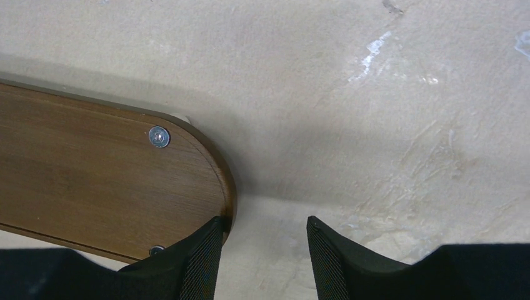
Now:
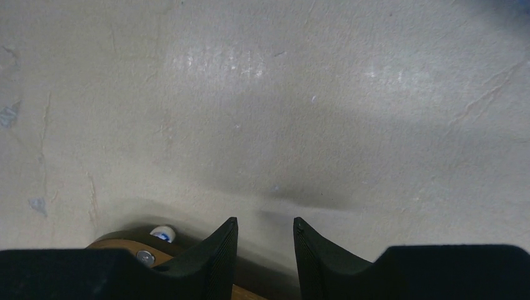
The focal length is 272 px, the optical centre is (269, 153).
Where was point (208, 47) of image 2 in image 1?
out of view
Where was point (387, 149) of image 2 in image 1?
out of view
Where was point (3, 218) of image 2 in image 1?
out of view
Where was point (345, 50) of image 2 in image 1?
out of view
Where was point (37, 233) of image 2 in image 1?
out of view
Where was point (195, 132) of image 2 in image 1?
out of view
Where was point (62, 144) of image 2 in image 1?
out of view
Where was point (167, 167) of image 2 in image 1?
out of view
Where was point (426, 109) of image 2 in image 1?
out of view
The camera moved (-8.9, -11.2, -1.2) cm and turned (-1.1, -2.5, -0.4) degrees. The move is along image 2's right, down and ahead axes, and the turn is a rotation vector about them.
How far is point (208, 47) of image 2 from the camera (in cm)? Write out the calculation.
In image 1: out of view, so can't triangulate
Depth by eye ~ 14.6 cm
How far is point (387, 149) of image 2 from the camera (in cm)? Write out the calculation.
In image 1: out of view, so can't triangulate
Depth by eye ~ 14.5 cm
